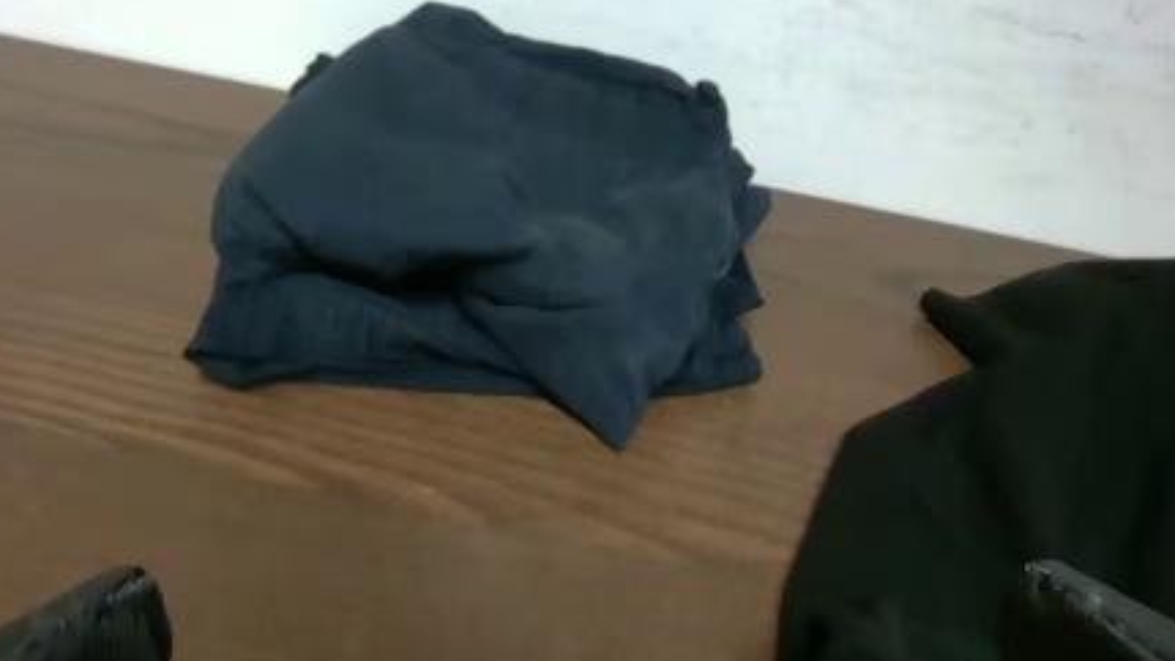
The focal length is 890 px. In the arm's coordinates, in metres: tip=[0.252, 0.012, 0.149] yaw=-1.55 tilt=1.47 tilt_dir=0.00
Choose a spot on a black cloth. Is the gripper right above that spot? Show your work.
Black cloth: at (487, 214)
Spot straight below the gripper: below the picture
Offset right in the picture ≈ -0.023 m
Offset up in the picture ≈ 0.247 m
Picture right, in the arm's axes = (cos(yaw), sin(yaw)) = (cos(-1.55), sin(-1.55)) = (0.021, -1.000)
Picture up, in the arm's axes = (-sin(yaw), cos(yaw)) = (1.000, 0.021)
Move = offset right × picture right + offset up × picture up = -0.023 × (0.021, -1.000) + 0.247 × (1.000, 0.021) = (0.247, 0.028) m
New position = tip + move = (0.252, 0.012) + (0.247, 0.028) = (0.499, 0.040) m
Length of the move = √(0.247² + 0.028²) = 0.249 m
Lined up (within 0.02 m)? 0.249 ≥ 0.02, so no
